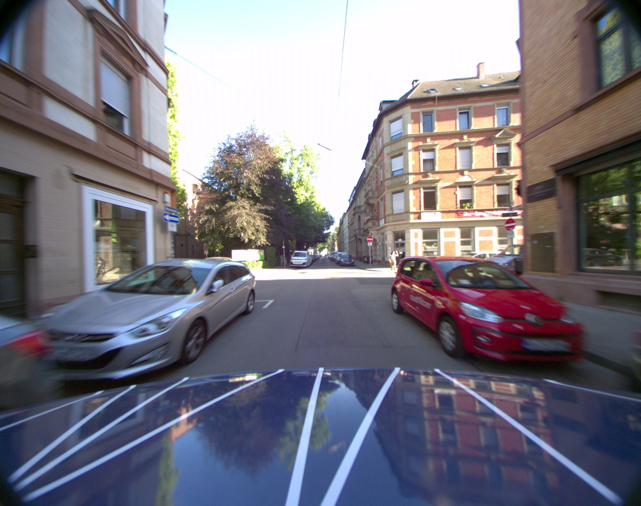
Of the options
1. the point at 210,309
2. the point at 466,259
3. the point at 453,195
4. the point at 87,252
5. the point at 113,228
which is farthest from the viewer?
the point at 453,195

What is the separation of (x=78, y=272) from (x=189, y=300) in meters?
3.75

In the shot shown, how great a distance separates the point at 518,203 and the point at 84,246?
1239 cm

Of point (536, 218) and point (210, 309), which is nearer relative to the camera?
point (210, 309)

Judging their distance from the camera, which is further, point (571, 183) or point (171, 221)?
point (171, 221)

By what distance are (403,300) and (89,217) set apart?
768cm

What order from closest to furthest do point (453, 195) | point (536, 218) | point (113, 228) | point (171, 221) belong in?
point (536, 218) < point (113, 228) < point (171, 221) < point (453, 195)

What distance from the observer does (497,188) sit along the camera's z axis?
19634mm

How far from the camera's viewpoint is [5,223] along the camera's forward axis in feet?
14.6

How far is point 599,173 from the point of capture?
5154mm

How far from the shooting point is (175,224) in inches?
325

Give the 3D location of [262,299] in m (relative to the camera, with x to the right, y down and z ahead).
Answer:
(-2.33, 1.70, 8.76)

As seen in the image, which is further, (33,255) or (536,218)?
(536,218)

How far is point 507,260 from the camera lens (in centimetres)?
1122

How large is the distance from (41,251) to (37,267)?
33 cm

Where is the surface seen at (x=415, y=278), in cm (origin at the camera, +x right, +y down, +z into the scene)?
(194, 48, 468)

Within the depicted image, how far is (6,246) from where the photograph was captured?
14.1ft

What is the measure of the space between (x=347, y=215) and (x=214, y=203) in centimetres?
4037

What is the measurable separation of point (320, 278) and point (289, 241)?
14.9 metres

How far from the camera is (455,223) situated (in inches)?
781

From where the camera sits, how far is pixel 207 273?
4.50 metres

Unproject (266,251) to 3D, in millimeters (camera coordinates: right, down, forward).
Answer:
(-6017, -415, 24575)

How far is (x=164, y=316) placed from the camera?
10.3 ft
